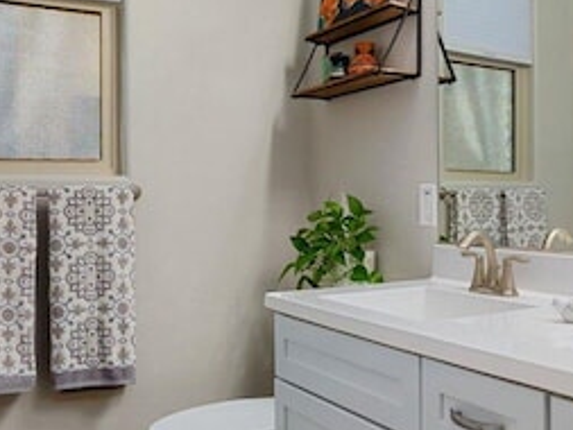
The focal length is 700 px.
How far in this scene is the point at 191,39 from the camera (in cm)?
256

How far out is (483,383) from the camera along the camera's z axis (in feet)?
3.55

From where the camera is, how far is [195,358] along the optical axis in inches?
102

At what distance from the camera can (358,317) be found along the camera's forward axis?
1.43 m

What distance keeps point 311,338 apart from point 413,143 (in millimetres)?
807

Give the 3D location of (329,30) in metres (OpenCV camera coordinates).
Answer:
(0.16, -0.63, 2.40)

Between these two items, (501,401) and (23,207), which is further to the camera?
(23,207)

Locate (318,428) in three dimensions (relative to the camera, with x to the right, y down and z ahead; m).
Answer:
(0.08, 0.48, 1.60)

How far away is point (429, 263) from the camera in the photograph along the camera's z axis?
6.91 feet

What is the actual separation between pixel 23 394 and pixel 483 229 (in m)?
1.53

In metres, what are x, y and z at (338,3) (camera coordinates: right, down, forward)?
(0.19, -0.74, 2.42)

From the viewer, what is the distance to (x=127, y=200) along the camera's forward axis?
2355 millimetres

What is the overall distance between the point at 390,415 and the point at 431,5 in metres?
1.26

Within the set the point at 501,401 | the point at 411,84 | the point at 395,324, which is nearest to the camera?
the point at 501,401

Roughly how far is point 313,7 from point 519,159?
1256 millimetres

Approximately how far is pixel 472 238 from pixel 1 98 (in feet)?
5.11

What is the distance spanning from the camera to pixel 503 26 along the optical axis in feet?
5.97

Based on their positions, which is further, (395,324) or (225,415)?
(225,415)

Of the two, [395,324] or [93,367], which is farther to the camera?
[93,367]

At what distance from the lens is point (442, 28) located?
78.5 inches

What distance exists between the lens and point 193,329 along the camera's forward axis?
258 centimetres

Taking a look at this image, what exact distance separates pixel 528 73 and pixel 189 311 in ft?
4.78

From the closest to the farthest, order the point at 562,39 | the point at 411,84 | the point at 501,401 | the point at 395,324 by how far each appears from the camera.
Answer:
the point at 501,401, the point at 395,324, the point at 562,39, the point at 411,84
